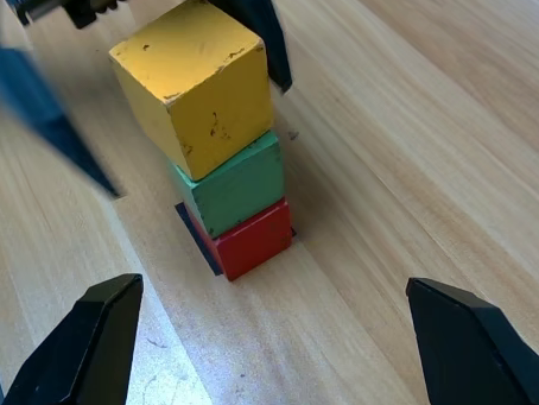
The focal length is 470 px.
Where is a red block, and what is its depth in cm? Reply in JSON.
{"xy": [261, 236], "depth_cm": 22.3}
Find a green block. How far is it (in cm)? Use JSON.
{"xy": [246, 185], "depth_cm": 19.2}
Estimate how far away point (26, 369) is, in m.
0.09
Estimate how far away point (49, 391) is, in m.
0.08
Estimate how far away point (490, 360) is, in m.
0.09
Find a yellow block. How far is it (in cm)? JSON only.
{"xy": [190, 73], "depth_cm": 14.7}
